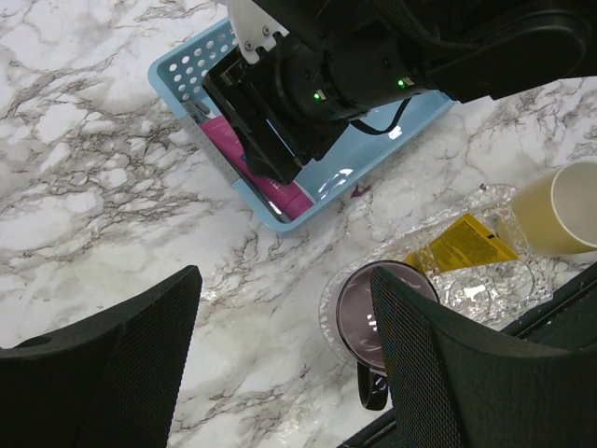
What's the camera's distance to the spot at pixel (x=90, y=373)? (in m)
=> It's 0.073 meters away.
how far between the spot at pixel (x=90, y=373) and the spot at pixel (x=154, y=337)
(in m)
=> Estimated: 0.031 meters.
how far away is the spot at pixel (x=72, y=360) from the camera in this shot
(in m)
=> It's about 0.068 meters away.
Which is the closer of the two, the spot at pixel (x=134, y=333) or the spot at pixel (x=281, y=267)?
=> The nearer one is the spot at pixel (x=134, y=333).
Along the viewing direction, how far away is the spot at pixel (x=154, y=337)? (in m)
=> It's roughly 0.105 meters from the lens.
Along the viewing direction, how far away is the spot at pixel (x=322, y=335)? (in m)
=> Close to 0.377 meters.
